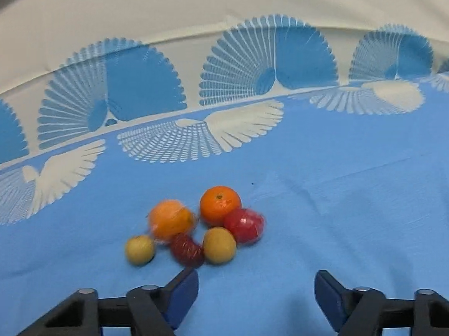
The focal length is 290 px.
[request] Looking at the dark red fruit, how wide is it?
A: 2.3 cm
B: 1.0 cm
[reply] A
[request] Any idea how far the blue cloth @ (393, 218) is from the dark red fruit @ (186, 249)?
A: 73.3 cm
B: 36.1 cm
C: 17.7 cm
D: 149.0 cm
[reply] C
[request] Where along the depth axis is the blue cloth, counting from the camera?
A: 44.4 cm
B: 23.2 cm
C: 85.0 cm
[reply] B
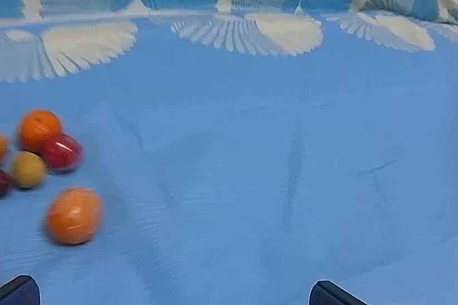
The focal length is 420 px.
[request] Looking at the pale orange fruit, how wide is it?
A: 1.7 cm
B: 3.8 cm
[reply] B
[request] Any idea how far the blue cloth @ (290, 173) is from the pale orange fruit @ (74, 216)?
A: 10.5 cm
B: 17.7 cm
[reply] B
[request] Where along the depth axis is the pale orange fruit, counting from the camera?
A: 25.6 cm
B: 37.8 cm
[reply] A
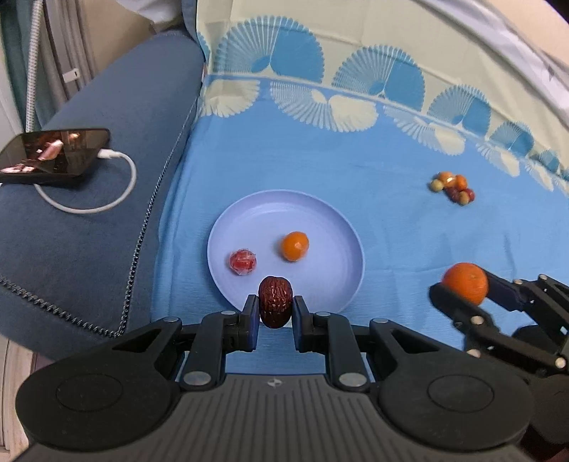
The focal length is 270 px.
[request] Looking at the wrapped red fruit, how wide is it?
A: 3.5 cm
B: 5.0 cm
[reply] A
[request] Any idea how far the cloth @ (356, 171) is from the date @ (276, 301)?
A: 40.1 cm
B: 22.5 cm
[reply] A
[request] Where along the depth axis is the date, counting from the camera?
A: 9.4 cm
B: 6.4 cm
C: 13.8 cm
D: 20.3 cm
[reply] C
